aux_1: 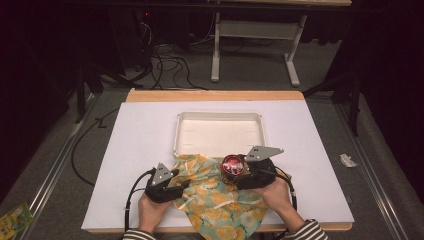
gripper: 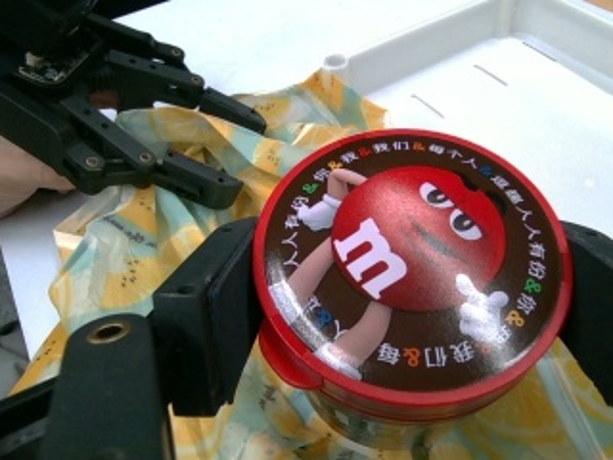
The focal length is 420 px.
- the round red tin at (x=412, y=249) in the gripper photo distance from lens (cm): 9
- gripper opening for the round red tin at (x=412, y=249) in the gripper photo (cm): 6
